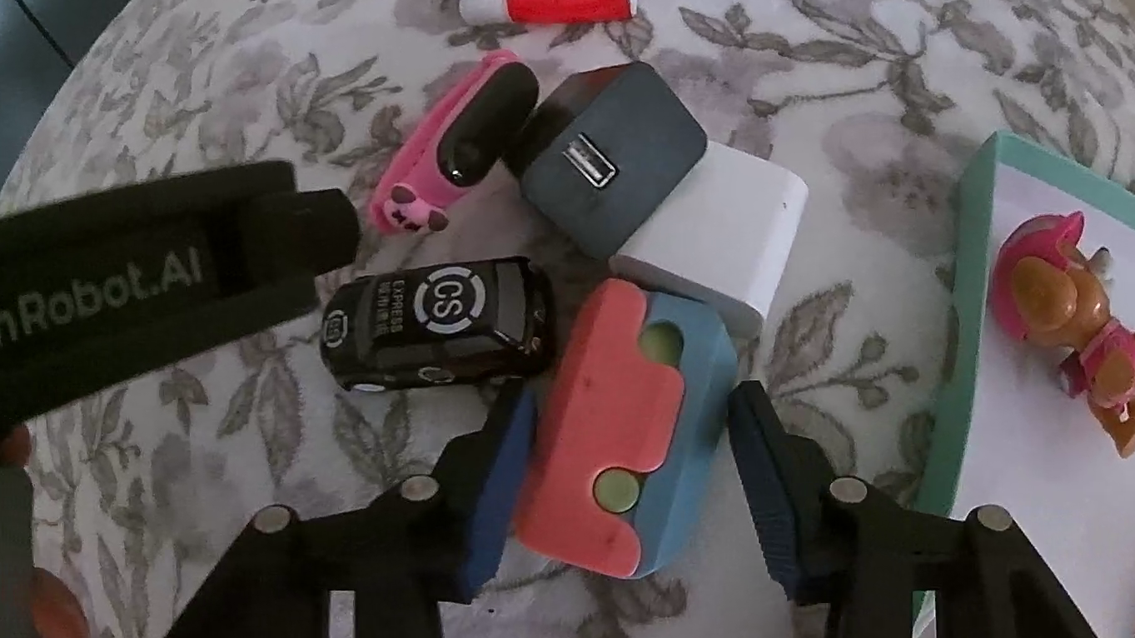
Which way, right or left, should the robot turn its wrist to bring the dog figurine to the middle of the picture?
right
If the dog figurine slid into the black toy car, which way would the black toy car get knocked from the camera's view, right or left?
left
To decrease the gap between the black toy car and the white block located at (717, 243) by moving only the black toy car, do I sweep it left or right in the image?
right
